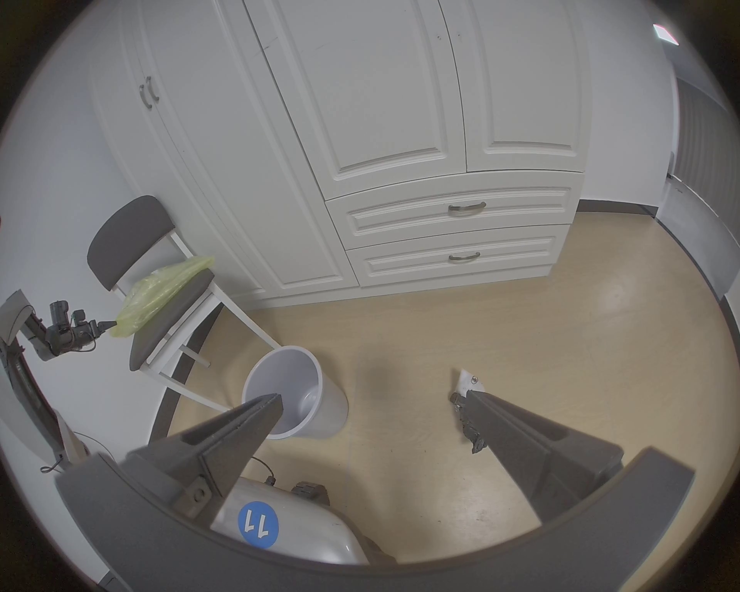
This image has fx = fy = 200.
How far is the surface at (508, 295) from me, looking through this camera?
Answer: 67.3 cm
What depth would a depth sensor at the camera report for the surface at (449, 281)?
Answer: 74.2 cm
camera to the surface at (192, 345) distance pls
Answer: 89.2 cm
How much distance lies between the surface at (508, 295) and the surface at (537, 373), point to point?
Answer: 31.3 cm
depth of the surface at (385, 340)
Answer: 70.0 cm
